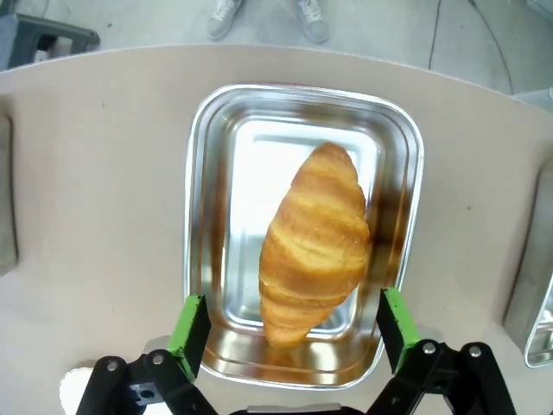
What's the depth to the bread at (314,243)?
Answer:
around 7 inches
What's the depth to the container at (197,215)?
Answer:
around 7 inches
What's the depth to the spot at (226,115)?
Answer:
around 7 inches
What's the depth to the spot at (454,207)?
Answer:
around 8 inches
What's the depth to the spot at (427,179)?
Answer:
around 8 inches
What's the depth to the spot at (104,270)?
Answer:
around 9 inches
